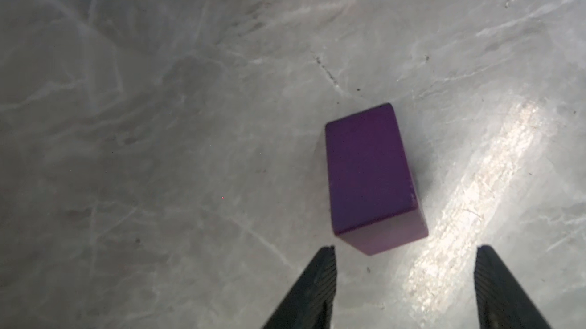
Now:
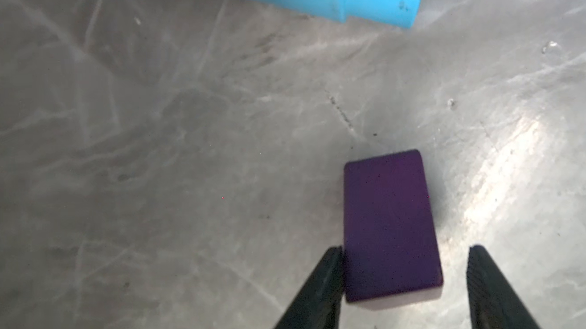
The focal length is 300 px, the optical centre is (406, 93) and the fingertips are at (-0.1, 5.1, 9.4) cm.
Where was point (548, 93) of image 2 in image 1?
[513, 44]
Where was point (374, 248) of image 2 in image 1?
[356, 191]
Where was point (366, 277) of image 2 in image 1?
[351, 213]
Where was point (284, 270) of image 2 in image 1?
[282, 220]
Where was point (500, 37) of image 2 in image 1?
out of view
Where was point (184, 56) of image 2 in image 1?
[181, 26]
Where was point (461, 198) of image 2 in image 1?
[439, 144]
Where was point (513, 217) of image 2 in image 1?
[487, 160]
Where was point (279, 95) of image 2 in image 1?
[269, 58]
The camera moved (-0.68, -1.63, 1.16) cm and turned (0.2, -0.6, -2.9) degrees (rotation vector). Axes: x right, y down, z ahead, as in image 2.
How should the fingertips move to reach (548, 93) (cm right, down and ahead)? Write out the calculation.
Same point in image 1: (513, 44)
Lens distortion: small, but non-square pixels can throw off triangulation
Depth ≈ 11.2 cm
Right of the camera = (x - centre x) · depth / focal length = (548 - 406) · 11.2 / 300 = 5.3 cm
Down from the camera = (y - centre y) · depth / focal length = (93 - 93) · 11.2 / 300 = 0.0 cm
Offset = (right, down, depth) - fingertips = (5.3, 0.0, 11.2) - (-0.1, 5.1, 9.4) = (5.4, -5.1, 1.8) cm
Would closing now pinch that exact spot? no
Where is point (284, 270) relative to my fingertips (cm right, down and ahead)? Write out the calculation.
Same point in image 1: (282, 220)
Lens distortion: small
Without the rotation = (282, 220) rotated by (-0.2, 0.6, 2.9) degrees = (279, 214)
Disparity in y = 214 - 270 = -56 px
Pixels from centre = 214 - 93 = 121 px
Depth = (focal length · move down - pixels from centre · move ahead) / disparity = (300 · (-1.63) - 121 · 1.16) / (-56) = (-489 - 140.36) / (-56) = -629.36 / (-56) = 11.2 cm
Right of the camera ≈ -4.5 cm
Down from the camera ≈ 6.2 cm
Offset = (right, down, depth) - fingertips = (-4.5, 6.2, 11.2) - (-0.1, 5.1, 9.4) = (-4.4, 1.1, 1.8) cm
Would closing now pinch that exact spot? maybe
